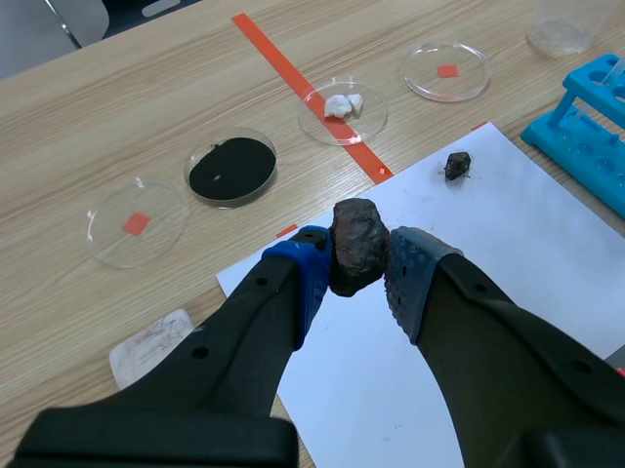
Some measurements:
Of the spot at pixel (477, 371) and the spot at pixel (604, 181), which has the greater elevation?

the spot at pixel (477, 371)

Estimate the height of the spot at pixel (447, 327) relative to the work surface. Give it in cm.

around 17.5 centimetres

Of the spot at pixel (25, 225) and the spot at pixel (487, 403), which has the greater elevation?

the spot at pixel (487, 403)

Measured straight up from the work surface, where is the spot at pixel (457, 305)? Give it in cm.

around 18.4 centimetres

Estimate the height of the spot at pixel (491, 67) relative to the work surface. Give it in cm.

around 0.0 centimetres

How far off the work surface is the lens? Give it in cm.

around 28.6 centimetres

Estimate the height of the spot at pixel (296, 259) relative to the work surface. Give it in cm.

around 18.0 centimetres

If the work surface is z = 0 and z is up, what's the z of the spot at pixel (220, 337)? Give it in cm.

around 20.4 centimetres

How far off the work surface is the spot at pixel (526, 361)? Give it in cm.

around 20.2 centimetres

